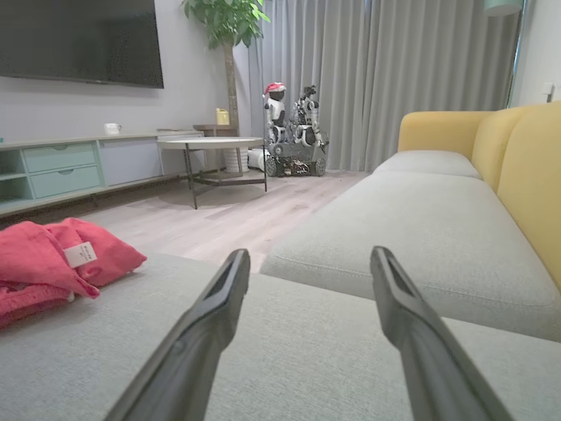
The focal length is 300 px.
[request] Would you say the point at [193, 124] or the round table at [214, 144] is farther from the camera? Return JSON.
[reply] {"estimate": "point at [193, 124]"}
